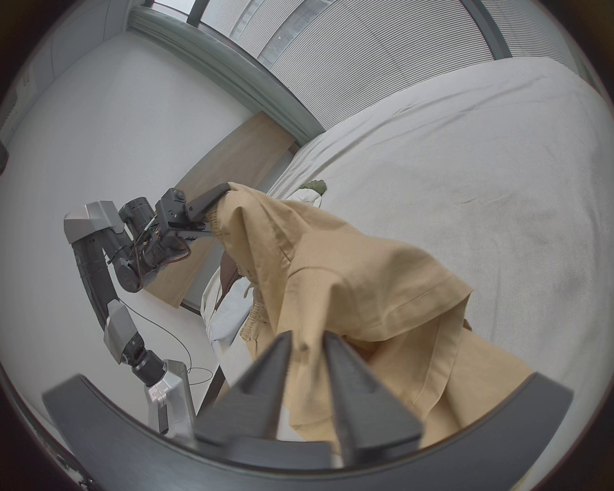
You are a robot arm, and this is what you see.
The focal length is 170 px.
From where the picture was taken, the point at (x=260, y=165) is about 108.5 cm away.
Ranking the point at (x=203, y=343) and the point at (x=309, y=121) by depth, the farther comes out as the point at (x=309, y=121).
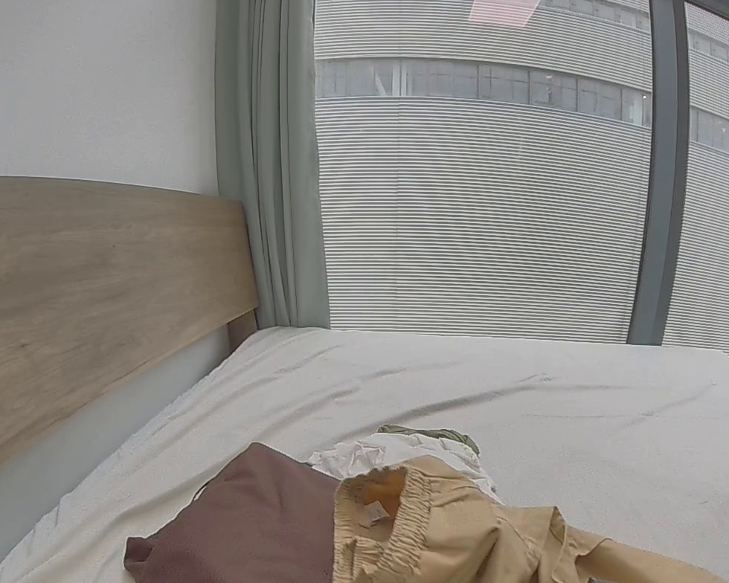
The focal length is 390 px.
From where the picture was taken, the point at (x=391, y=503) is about 33.1 cm away.
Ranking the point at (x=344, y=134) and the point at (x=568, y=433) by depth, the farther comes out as the point at (x=344, y=134).
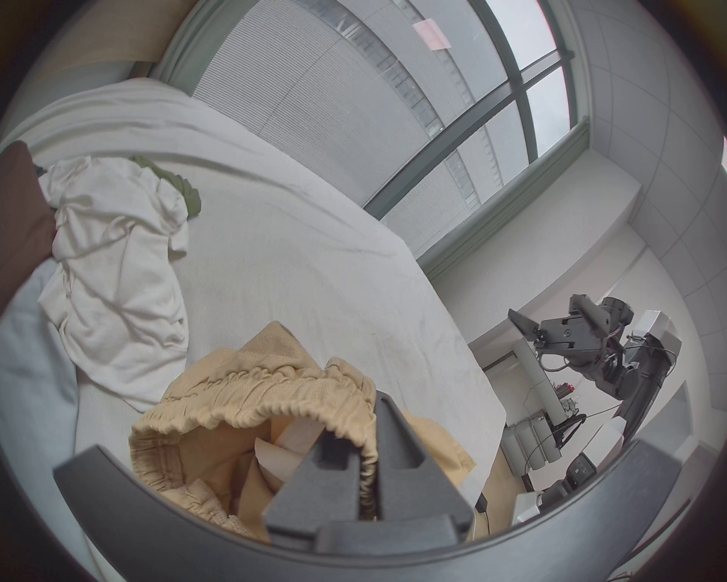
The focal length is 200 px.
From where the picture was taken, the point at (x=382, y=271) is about 69.3 cm away.
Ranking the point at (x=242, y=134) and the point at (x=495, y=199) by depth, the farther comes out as the point at (x=495, y=199).
